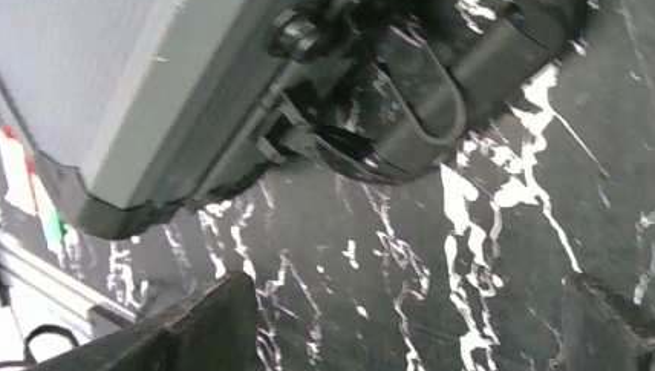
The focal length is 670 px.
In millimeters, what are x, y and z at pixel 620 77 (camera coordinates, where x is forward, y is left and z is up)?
(221, -103, 38)

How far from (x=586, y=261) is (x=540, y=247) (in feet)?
0.07

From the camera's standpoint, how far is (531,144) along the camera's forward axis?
0.839 ft

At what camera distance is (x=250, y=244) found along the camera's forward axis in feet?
1.39

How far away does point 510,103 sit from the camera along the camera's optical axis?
0.843ft

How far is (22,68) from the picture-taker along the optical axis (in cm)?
32.0

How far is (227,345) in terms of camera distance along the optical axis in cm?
13.4

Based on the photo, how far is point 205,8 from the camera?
0.21 meters

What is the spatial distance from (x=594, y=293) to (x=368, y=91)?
0.640 ft

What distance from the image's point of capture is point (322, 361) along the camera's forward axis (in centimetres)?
41.0

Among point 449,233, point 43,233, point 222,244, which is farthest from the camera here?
point 43,233

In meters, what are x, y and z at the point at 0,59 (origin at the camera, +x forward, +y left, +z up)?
(0.334, 0.147, 0.058)

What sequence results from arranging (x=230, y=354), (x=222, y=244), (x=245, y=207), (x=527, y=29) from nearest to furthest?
(x=230, y=354)
(x=527, y=29)
(x=245, y=207)
(x=222, y=244)

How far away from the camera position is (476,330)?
309mm

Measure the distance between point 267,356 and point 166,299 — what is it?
0.12 metres

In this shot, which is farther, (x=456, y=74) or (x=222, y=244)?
(x=222, y=244)

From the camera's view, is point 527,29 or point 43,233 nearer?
point 527,29

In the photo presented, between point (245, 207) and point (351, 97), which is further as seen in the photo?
point (245, 207)

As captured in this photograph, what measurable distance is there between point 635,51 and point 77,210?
241 millimetres

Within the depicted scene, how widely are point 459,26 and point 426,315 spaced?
0.480ft

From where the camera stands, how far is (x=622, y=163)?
0.754 ft

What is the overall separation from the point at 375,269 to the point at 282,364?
134 mm

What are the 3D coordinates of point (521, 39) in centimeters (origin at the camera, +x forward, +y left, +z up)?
(22.3, -6.7, 5.0)
